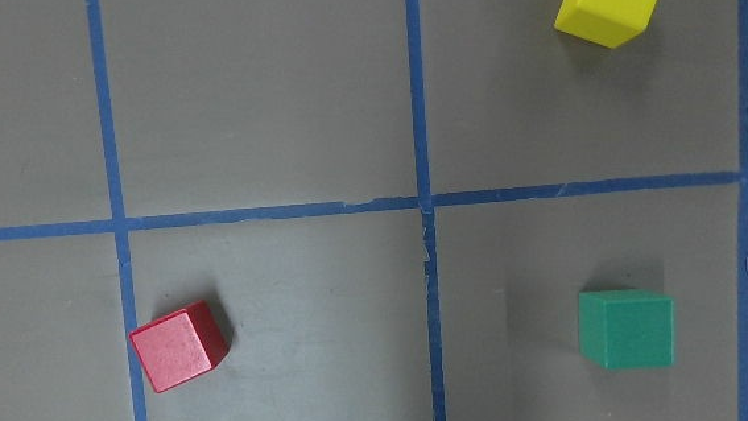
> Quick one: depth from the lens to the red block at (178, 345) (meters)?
Maybe 0.440 meters.
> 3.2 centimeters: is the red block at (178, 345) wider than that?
yep
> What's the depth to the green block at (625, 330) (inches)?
Somewhere near 16.8 inches.
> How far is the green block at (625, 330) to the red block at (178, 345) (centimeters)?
It's about 31.6 centimeters.
